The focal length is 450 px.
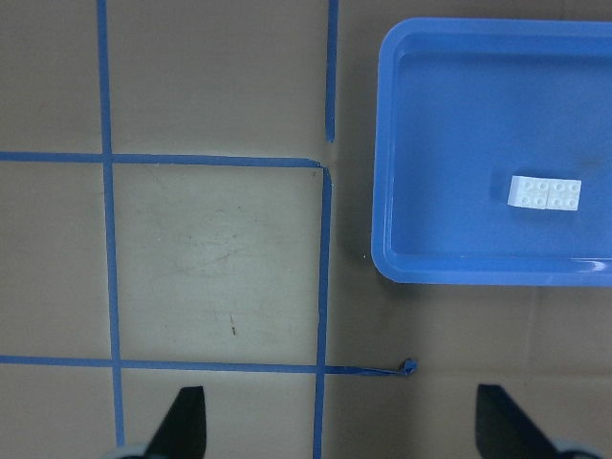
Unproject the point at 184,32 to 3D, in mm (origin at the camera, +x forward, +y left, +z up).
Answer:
(457, 133, 200)

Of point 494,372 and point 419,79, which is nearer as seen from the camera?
point 419,79

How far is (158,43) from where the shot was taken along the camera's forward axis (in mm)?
460

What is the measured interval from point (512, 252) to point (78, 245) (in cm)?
48.3

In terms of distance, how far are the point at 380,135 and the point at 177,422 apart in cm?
36.9

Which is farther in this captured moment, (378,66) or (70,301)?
(70,301)

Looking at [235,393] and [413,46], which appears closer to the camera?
[413,46]

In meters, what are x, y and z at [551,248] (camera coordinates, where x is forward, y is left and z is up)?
(0.493, -0.262, -0.022)

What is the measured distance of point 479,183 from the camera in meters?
0.481

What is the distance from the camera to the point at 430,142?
18.63 inches

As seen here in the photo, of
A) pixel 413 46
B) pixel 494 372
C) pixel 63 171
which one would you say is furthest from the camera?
pixel 494 372

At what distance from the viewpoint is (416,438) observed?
1.770 ft

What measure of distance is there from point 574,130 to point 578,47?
0.270ft

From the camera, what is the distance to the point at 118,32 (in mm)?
458

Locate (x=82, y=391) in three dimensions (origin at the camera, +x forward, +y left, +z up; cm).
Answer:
(53.3, 27.6, -19.5)

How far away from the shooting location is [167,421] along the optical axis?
11.8cm

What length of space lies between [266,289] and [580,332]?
36.5 cm

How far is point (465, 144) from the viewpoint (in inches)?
18.61

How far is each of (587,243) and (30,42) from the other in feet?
2.070

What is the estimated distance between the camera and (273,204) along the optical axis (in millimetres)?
490

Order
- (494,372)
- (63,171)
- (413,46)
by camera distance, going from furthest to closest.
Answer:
(494,372) → (63,171) → (413,46)

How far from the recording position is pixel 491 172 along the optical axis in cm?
47.8

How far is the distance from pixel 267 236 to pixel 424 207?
0.574 feet
